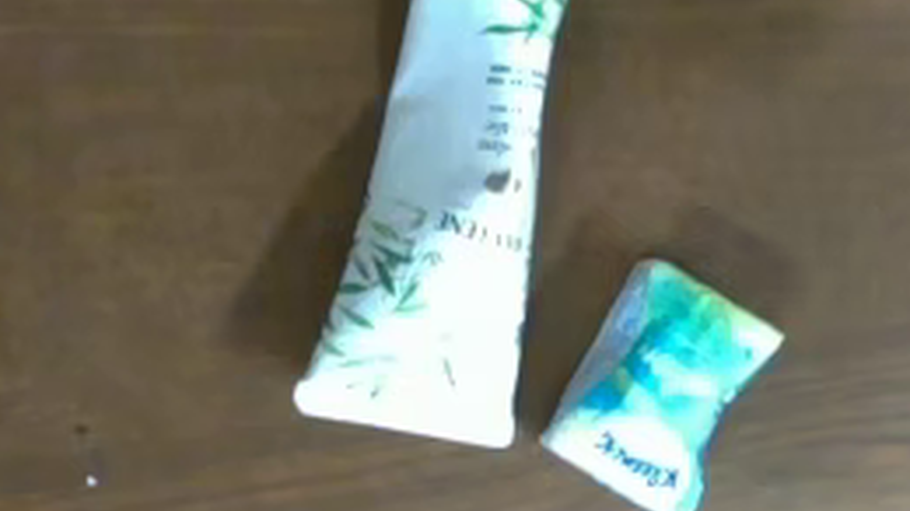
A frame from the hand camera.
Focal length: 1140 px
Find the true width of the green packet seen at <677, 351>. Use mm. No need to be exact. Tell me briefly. Maybe 46 millimetres.
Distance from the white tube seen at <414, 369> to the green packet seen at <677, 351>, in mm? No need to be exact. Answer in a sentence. It comes to 83 millimetres.
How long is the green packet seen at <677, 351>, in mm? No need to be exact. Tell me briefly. About 71 millimetres, I think.
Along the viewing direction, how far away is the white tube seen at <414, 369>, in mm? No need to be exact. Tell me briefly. 354 millimetres.
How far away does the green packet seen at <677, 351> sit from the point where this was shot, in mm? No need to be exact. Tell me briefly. Close to 364 millimetres.
